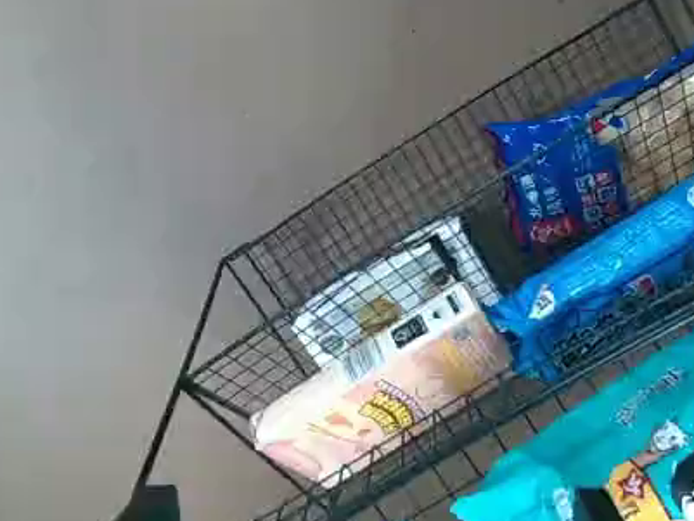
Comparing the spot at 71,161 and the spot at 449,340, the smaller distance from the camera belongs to the spot at 449,340.
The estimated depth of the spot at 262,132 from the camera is 57.2cm.
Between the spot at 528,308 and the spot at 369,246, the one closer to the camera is the spot at 528,308.
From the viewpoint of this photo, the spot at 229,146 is 57.8cm away.
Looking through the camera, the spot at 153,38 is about 57.1cm away.
